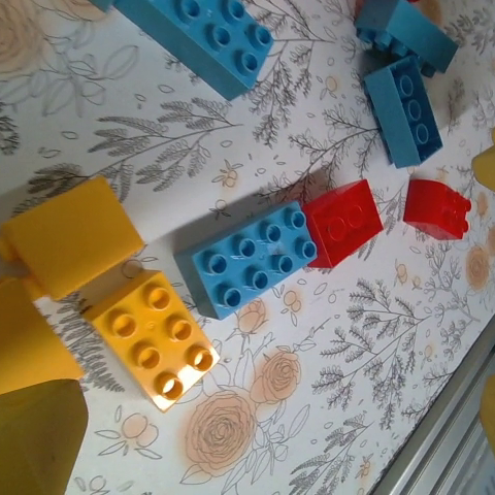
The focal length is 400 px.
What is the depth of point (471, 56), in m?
0.345
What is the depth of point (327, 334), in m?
0.238
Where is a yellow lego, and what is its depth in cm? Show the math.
Pixel: (155, 334)
Opposite edges: (118, 289), (194, 383)
Apparent size = sqrt((194 - 118)**2 + (383 - 289)**2) = 121 px
Actual size ~ 4.9 cm
Depth = focal length * actual size / apparent size = 400 * 4.9 / 121 = 16.2 cm
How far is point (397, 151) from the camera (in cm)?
26.3
